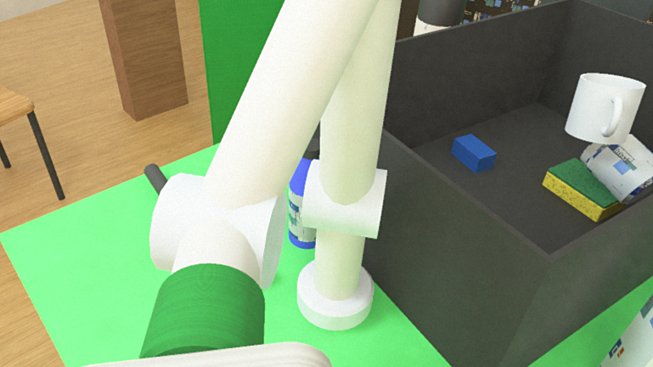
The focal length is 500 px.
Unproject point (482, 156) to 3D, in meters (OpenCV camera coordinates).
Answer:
(0.260, -0.045, 0.837)

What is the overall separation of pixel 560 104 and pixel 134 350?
89.8 centimetres

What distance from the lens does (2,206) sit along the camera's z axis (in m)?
2.01

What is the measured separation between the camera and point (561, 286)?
46.4 cm

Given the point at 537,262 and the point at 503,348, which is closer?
the point at 537,262

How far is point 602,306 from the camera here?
62.3 cm

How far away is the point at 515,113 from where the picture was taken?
1018 mm

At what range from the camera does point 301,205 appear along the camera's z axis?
0.65 metres

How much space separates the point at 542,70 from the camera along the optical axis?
100.4cm

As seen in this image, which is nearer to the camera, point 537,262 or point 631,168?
point 537,262

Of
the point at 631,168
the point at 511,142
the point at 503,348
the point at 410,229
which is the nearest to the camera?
the point at 503,348

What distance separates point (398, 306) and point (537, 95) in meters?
0.64

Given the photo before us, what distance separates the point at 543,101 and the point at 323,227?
734 mm

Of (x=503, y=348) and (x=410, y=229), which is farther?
(x=410, y=229)

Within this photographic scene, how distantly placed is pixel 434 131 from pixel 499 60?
170 mm

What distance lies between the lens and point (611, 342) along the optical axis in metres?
0.61

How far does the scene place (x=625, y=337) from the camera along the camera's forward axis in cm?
51.4

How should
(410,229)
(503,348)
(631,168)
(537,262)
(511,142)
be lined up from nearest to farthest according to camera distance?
(537,262)
(503,348)
(410,229)
(631,168)
(511,142)

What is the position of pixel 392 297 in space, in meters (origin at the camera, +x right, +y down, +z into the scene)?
(0.084, 0.145, 0.634)

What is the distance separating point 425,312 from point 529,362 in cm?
12.6

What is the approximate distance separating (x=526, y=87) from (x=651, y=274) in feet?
1.47

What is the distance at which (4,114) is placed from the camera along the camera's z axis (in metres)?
1.71

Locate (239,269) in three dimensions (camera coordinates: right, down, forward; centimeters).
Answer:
(-5.0, 4.9, 28.2)
